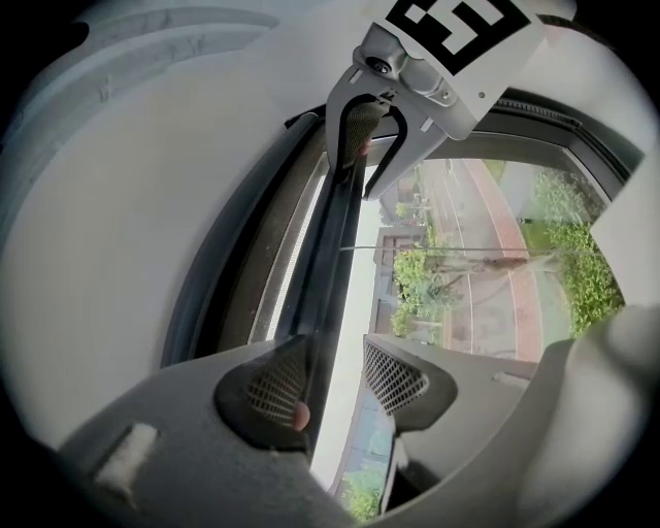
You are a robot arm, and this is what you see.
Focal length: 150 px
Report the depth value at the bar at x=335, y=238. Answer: Looks like 12.9 centimetres.
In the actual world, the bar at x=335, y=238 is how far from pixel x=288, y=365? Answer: I get 9.8 centimetres.
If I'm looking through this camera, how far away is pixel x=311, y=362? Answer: 9.9 centimetres.
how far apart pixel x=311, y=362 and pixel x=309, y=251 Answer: Around 8.5 centimetres.
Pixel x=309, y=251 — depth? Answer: Roughly 12.5 centimetres.
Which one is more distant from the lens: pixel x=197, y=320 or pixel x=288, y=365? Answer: Pixel x=197, y=320 is further away.
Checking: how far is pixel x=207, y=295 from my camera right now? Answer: The camera is 13.3 centimetres from pixel x=207, y=295.
